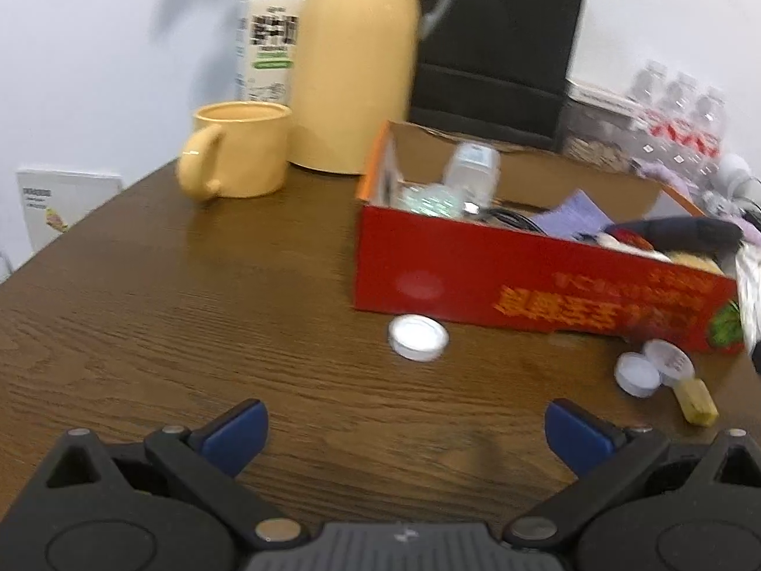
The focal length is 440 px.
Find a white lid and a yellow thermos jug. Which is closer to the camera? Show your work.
White lid: pixel (417, 338), depth ≈ 23.8 cm
Yellow thermos jug: pixel (358, 57), depth ≈ 39.4 cm
Compare the depths: 23.8 < 39.4
Closer to the camera: white lid
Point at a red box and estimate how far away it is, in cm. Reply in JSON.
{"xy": [527, 291], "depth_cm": 25.2}
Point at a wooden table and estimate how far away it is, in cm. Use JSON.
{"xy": [177, 314], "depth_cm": 23.7}
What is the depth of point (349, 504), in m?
0.161
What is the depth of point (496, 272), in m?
0.245
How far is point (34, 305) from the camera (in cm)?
21.5
